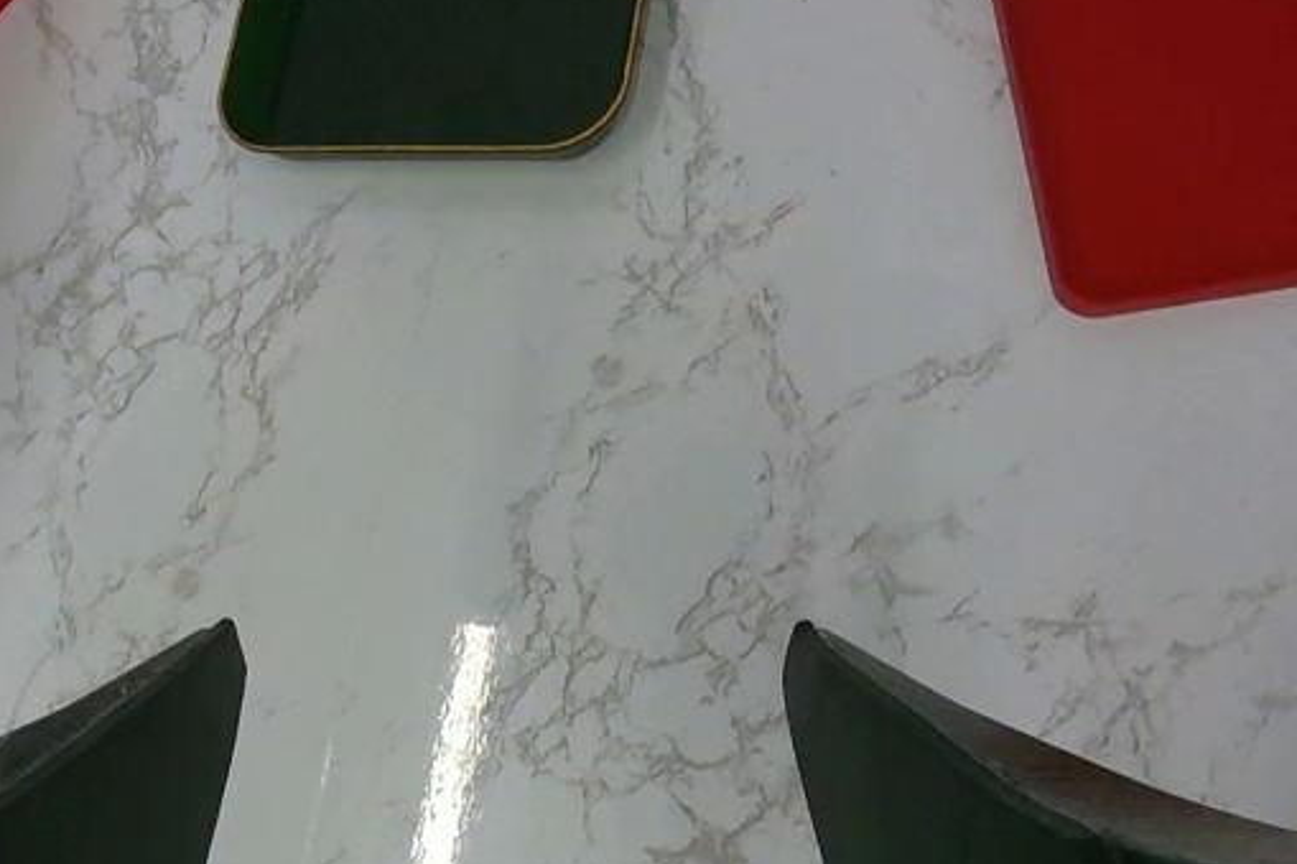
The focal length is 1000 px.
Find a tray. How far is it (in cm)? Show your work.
Location: (424, 52)
Opposite edges: (233, 29), (640, 29)
Span in pixels = 640 - 233 = 407 px
Actual span ≈ 17.9 cm
Distance from the camera = focal length × actual span / span in pixels = 1000 × 17.9 / 407 = 44.0 cm
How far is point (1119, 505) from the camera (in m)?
0.323
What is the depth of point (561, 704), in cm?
36.1
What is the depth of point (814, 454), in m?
0.353
